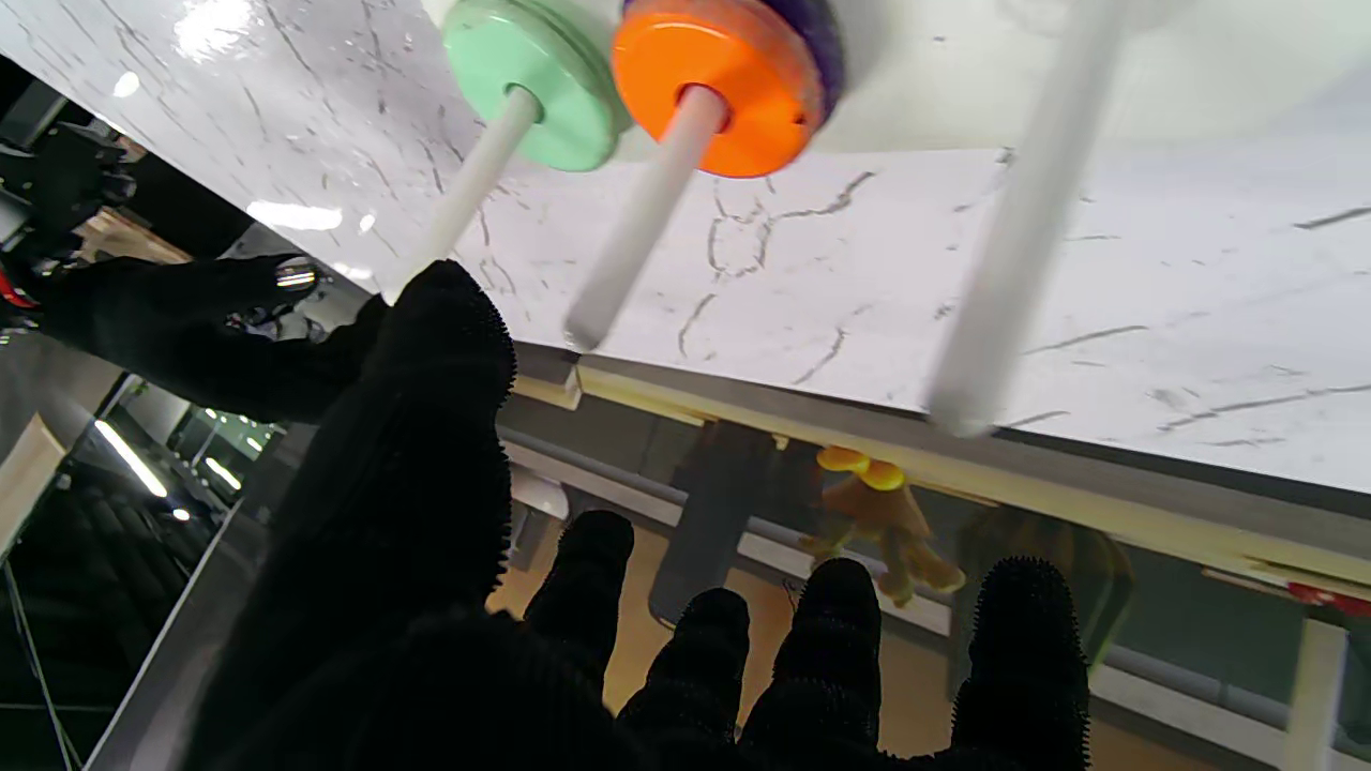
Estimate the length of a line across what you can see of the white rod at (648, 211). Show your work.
Real span ≈ 6.4 cm
Edges: (576, 349), (712, 92)
Span in the image = √((712 − 576)² + (349 − 92)²) = 291 px
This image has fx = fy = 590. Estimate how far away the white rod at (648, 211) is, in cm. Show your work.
Depth = focal length × real span / span in the image = 590 × 6.4 / 291 = 13.0 cm
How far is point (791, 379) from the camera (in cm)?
42.1
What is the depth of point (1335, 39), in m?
0.090
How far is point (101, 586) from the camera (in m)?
3.975
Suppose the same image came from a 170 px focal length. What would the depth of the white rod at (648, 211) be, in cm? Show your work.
Depth = focal length × real span / span in the image = 170 × 6.4 / 291 = 3.7 cm
